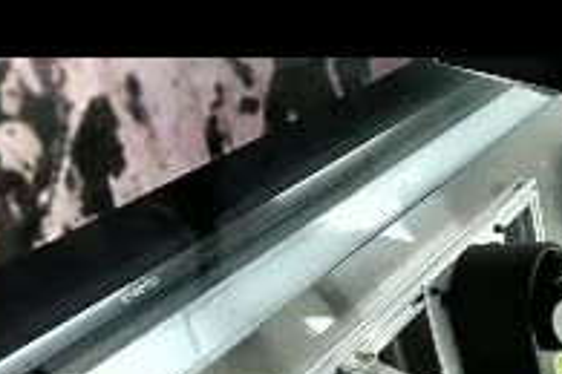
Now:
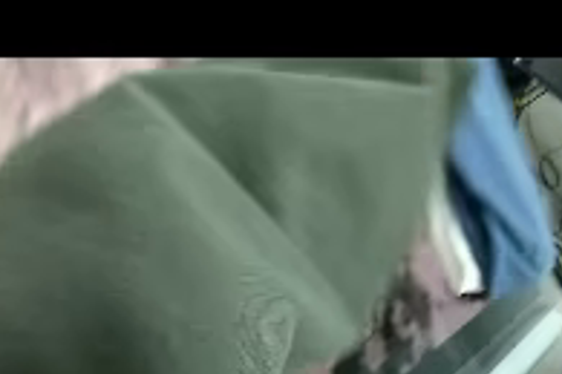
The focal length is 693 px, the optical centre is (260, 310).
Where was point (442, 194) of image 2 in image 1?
out of view
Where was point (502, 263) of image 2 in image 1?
out of view
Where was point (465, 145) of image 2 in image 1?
out of view
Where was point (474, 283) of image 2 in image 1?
out of view
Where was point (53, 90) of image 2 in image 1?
out of view
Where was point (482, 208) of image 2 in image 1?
out of view
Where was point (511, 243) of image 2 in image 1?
out of view
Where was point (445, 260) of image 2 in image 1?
out of view
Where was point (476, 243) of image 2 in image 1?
out of view
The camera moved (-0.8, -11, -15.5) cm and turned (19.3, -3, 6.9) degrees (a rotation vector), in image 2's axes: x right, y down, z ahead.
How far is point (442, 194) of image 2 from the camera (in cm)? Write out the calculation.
Same point in image 1: out of view, so can't triangulate
Depth ~ 88.3 cm
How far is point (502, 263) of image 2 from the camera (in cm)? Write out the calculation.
Same point in image 1: out of view, so can't triangulate
Depth ~ 87.1 cm
